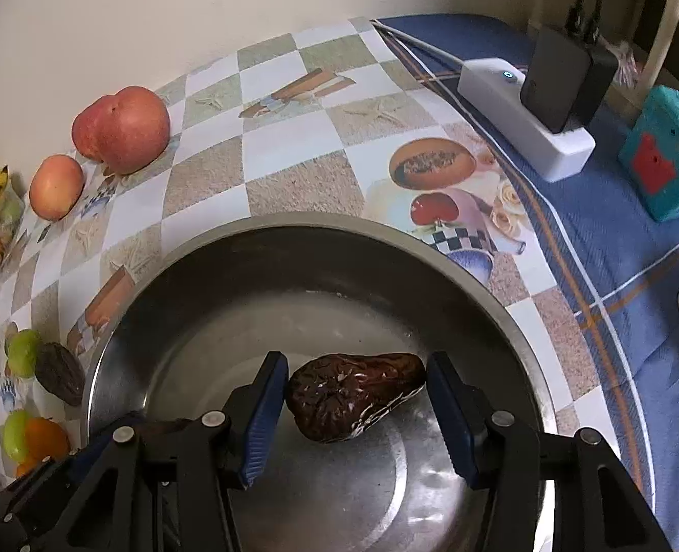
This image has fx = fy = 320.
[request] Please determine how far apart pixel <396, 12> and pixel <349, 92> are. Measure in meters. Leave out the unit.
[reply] 0.205
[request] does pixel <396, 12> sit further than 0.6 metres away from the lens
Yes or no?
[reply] No.
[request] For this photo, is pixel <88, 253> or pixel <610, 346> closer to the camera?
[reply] pixel <610, 346>
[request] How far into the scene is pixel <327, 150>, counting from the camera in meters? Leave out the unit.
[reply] 0.186
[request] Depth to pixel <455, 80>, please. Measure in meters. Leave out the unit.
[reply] 0.221
